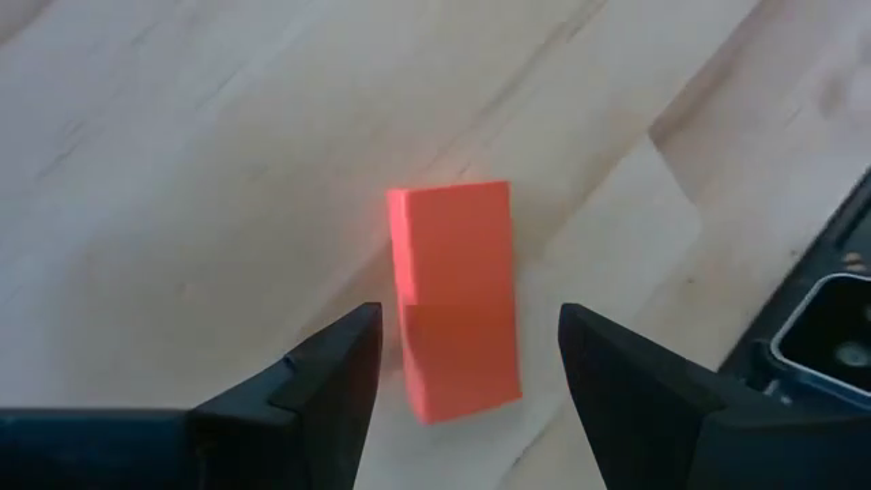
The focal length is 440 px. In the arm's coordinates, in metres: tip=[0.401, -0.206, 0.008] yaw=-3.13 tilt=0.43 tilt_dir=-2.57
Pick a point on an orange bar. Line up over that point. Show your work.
Orange bar: at (453, 300)
Spot straight below the gripper: (469, 320)
Offset right in the picture ~ -0.005 m
Offset up in the picture ~ 0.006 m
Picture right, in the arm's axes = (cos(yaw), sin(yaw)) = (cos(-3.13), sin(-3.13)) = (-1.000, -0.012)
Picture up, in the arm's axes = (-sin(yaw), cos(yaw)) = (0.012, -1.000)
Move = offset right * picture right + offset up * picture up = -0.005 * (-1.000, -0.012) + 0.006 * (0.012, -1.000) = (0.005, -0.006) m
New position = tip + move = (0.401, -0.206) + (0.005, -0.006) = (0.406, -0.212) m
Length of the move = sqrt(0.005**2 + (-0.006)**2) = 0.008 m
Lined up to begin with (within 0.02 m)? 0.008 < 0.02, so yes
